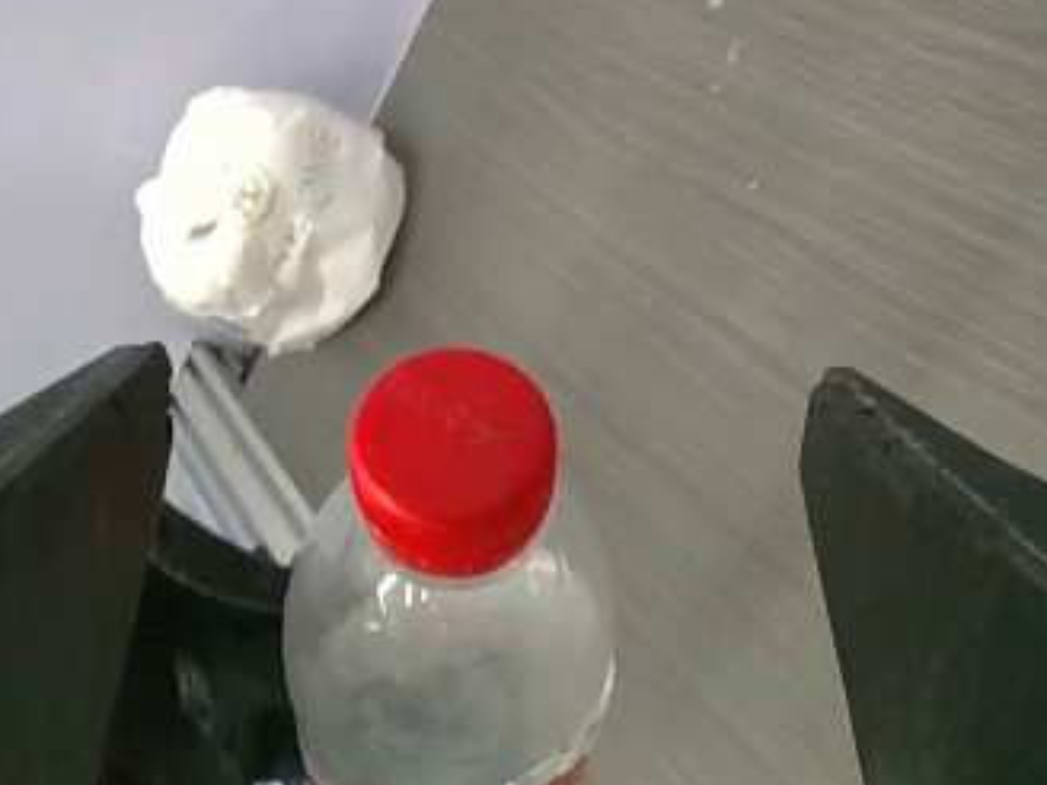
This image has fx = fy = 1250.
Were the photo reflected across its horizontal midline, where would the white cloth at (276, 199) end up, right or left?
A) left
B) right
A

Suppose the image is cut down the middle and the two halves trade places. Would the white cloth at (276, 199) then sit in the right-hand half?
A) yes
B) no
A

